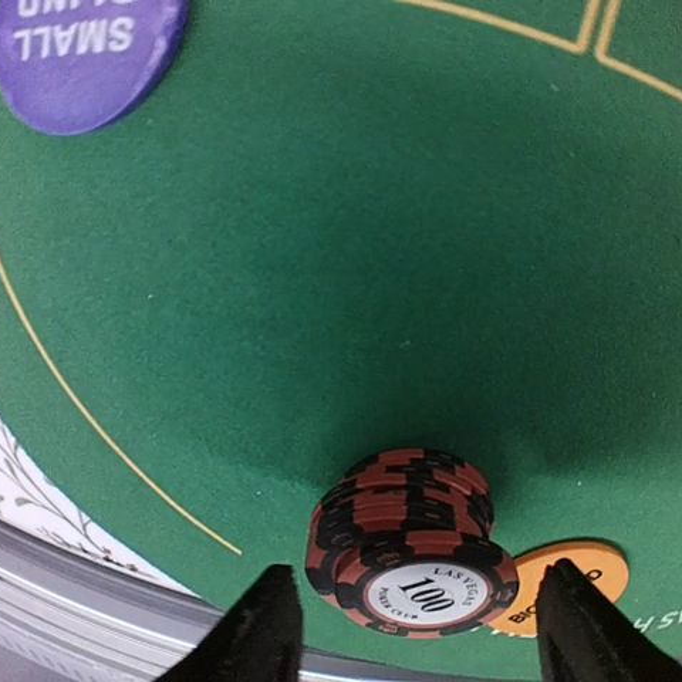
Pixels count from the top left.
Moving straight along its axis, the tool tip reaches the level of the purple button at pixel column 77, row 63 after 1.8 cm.
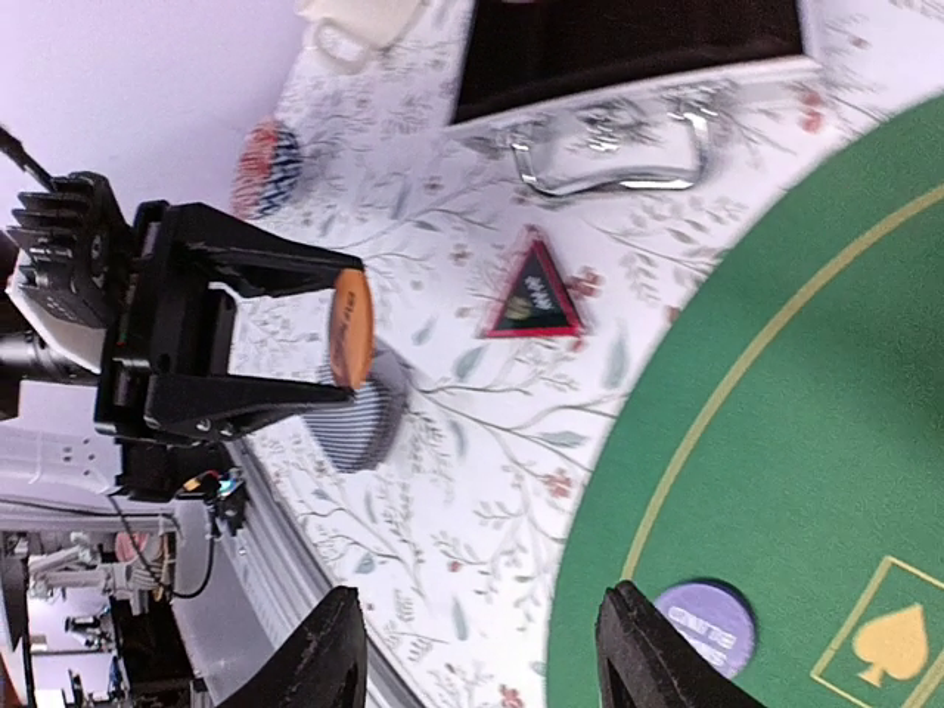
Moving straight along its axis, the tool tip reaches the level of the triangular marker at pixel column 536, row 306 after 17.1 cm.
